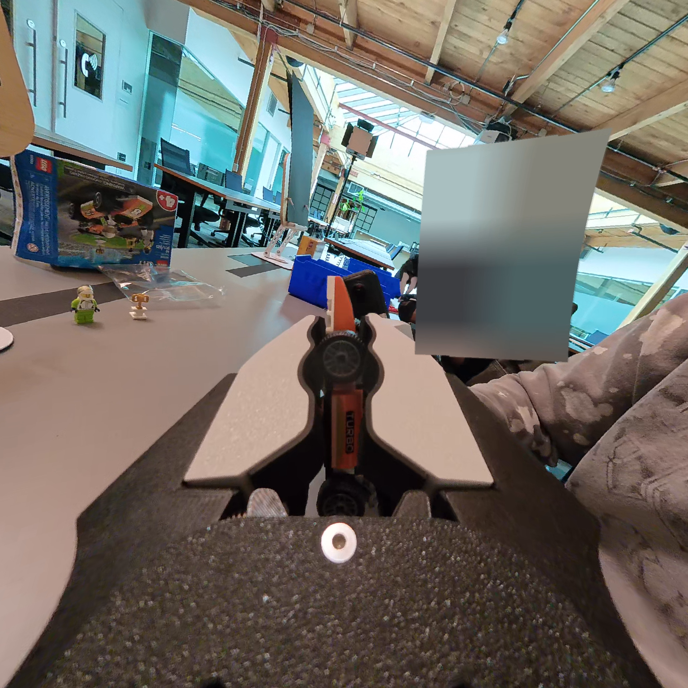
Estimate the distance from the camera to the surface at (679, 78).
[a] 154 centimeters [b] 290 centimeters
[b]

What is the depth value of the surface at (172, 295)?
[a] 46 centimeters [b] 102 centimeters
[a]

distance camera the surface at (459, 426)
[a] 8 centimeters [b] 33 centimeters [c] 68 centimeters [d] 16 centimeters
[a]

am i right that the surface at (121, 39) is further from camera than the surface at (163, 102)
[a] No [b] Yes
[a]

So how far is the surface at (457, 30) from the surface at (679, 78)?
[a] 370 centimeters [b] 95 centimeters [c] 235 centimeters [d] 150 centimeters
[c]

